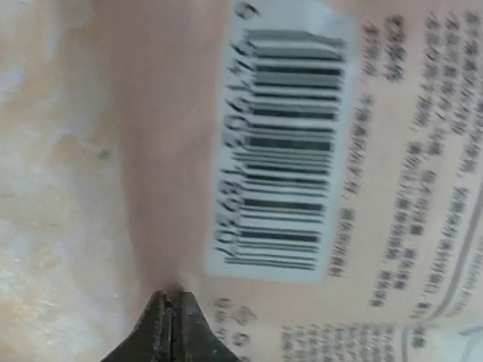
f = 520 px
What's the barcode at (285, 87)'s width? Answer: 2.8 cm
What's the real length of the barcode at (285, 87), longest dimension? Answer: 6.2 cm
